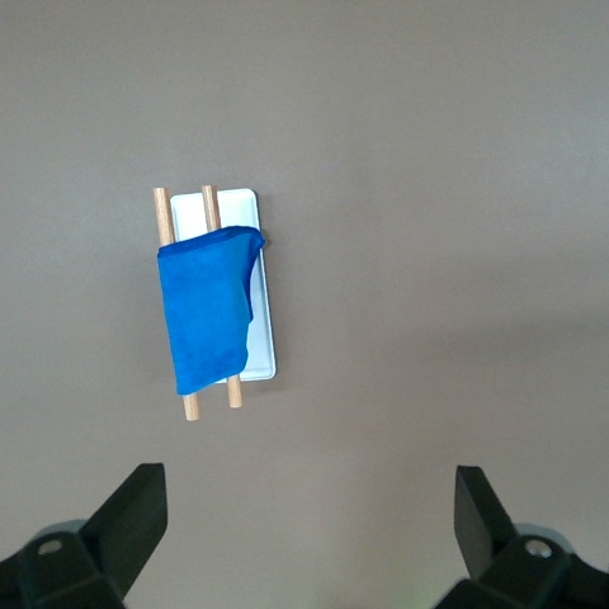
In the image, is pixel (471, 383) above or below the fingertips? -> Above.
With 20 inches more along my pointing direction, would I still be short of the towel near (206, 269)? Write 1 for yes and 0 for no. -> 0
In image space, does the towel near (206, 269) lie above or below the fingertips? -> Above.
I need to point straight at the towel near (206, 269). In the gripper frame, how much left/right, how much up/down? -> 5.0 inches left, 2.9 inches up.
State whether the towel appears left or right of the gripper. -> Left.
